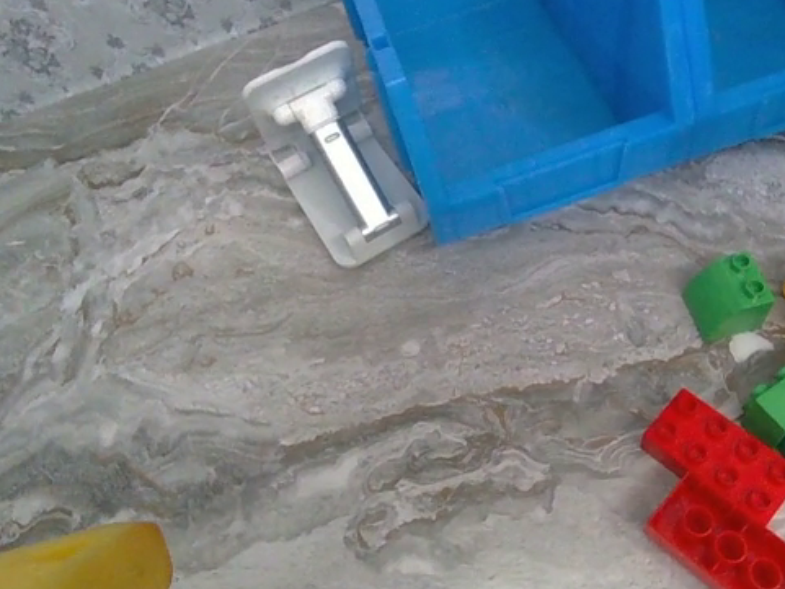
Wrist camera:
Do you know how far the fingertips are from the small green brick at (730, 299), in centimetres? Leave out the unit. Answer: 26.2
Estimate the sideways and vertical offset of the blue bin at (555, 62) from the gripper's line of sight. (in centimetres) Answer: right by 5.1, up by 3.8
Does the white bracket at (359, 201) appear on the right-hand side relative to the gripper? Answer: no
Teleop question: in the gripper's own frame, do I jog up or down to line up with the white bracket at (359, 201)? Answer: down
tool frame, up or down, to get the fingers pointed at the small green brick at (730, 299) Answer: down
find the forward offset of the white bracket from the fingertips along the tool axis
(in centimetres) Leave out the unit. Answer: 29.1
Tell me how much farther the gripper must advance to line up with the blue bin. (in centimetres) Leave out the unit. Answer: 41.9
